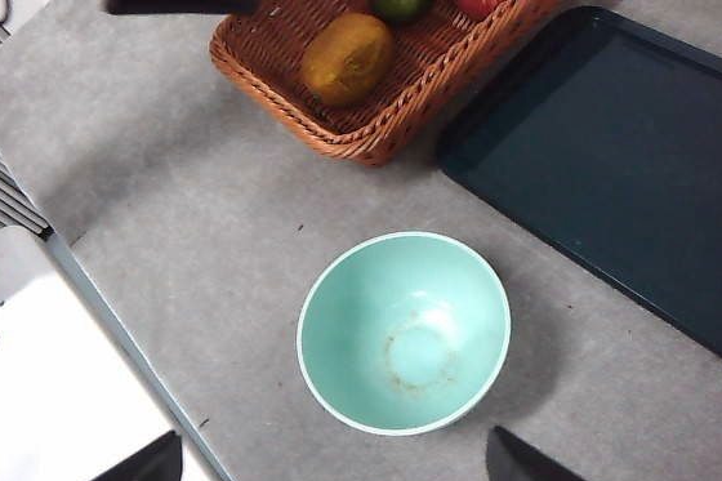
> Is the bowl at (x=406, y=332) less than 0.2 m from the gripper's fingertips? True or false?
false
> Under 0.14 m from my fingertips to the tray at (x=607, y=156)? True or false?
false
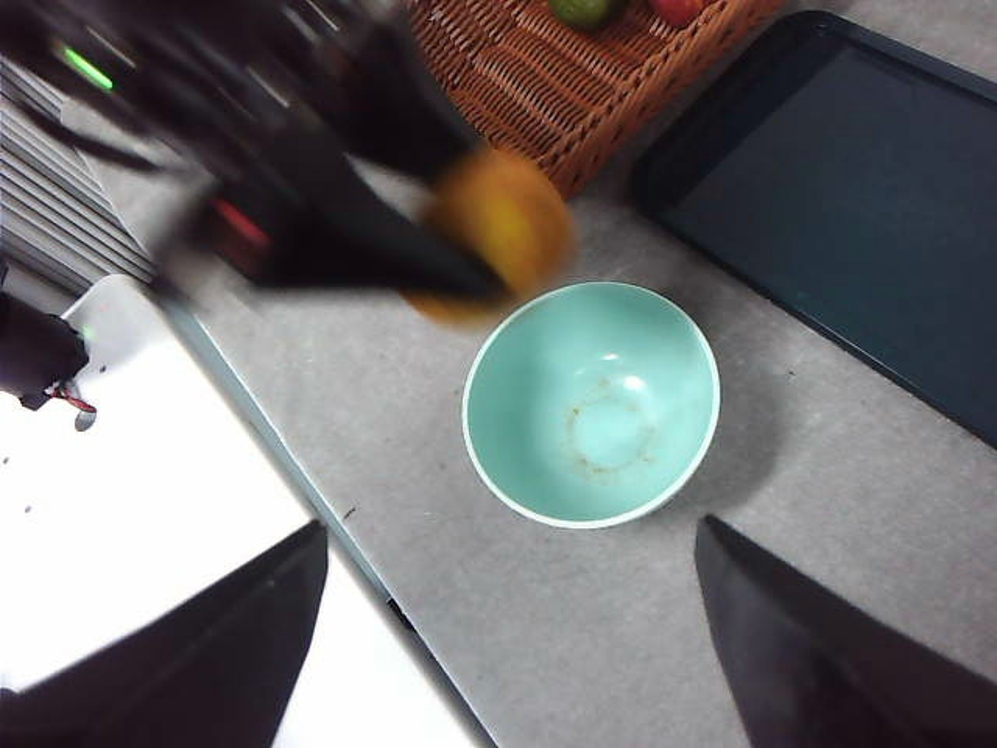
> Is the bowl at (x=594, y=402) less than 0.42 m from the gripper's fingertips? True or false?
true
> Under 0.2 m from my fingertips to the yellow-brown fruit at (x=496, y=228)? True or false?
true
